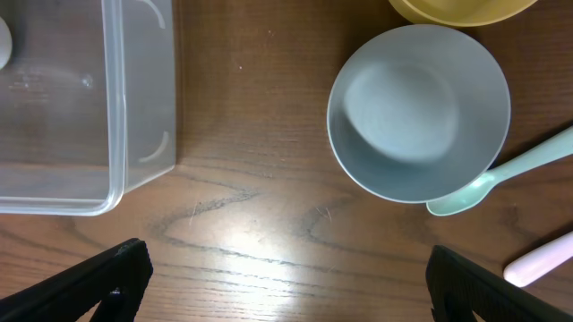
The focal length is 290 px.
Is it false that the grey-blue bowl at [418, 113] sits left of the photo's centre? Yes
Starting from the middle of the photo, should the arm slide right or left to avoid the container at [134, 106]? Right
Would cropping away the left half of the photo leave the part of the container at [134, 106] in it? No
